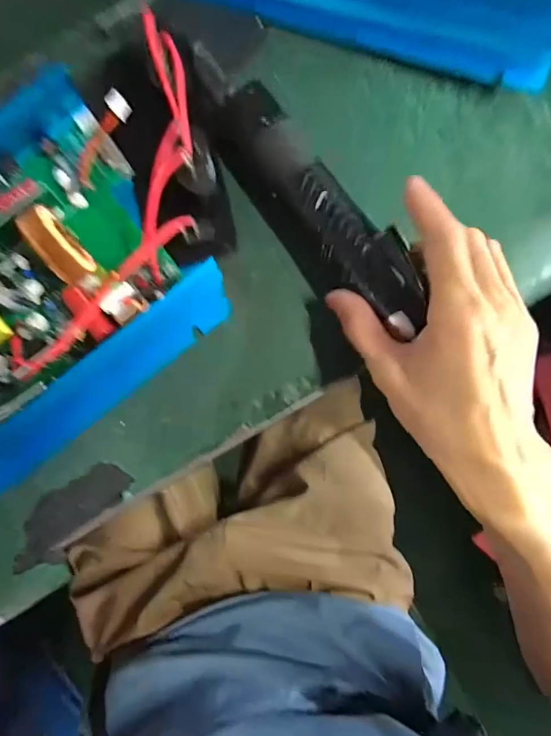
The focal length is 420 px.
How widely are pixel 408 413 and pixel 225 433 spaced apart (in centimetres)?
11.6

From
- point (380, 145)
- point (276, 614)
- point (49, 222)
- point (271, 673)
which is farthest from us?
point (276, 614)

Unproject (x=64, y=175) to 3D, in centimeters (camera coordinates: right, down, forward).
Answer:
(-12.8, -11.5, 24.8)

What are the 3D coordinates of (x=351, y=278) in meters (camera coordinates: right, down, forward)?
(0.043, -0.052, 0.258)

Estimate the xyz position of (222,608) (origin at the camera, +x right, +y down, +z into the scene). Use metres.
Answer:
(-0.050, 0.222, 0.364)

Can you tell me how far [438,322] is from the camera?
0.219 metres

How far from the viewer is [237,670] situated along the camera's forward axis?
0.322 m

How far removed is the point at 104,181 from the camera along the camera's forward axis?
0.841 ft

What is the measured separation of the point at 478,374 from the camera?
21.3cm

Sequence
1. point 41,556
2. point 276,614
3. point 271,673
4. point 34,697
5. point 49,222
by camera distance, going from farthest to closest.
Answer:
point 34,697 > point 276,614 > point 271,673 > point 41,556 > point 49,222

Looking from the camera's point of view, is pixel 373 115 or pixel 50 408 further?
pixel 373 115

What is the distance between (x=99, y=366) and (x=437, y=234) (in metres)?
0.192

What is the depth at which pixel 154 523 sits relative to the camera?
1.383 ft

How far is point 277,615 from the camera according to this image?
0.355m

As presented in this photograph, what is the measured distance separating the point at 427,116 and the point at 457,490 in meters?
0.241

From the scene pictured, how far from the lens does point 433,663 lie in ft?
1.310

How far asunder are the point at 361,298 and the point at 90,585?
0.398m

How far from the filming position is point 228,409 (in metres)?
0.279

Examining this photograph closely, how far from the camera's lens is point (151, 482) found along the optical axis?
0.887 feet

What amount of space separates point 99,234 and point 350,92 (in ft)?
0.617

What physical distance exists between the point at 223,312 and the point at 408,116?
177 mm

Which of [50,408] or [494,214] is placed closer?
[50,408]

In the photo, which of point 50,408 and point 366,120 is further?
point 366,120
